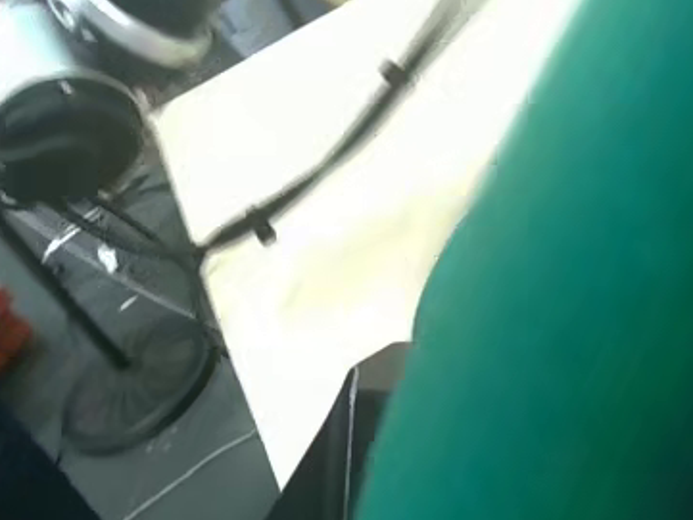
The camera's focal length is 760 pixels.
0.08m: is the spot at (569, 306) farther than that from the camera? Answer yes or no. no
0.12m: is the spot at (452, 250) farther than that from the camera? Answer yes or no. no
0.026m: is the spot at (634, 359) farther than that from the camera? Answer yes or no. yes
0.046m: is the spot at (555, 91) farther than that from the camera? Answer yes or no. yes
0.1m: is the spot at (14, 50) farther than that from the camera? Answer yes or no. yes
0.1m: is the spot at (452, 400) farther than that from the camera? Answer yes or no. no
